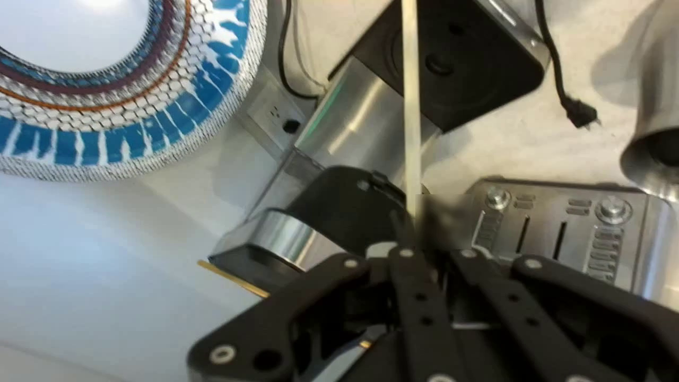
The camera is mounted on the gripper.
Question: Looking at this photo, what's the depth of the point at (644, 77)? (in inches)
Answer: 11.2 inches

Question: distance camera the point at (213, 288)
(in inches)
Answer: 28.4 inches

Question: Is the point at (662, 22) set back farther from the camera than the point at (510, 167)?
Answer: no

Question: How far into the scene is the point at (472, 110), counting from the camera? (in inches)
Answer: 18.8 inches

Question: Report the depth value at the point at (16, 204). (in inches)
Answer: 19.6 inches

Question: depth of the point at (566, 44)
(in inches)
Answer: 15.4 inches

Question: Let me check the distance from the point at (510, 167) to the point at (472, 110). (in inches)
Answer: 6.2 inches

Question: What is the true 3D distance from the point at (644, 77) to the point at (662, 22)? (in inches)
Answer: 2.1 inches

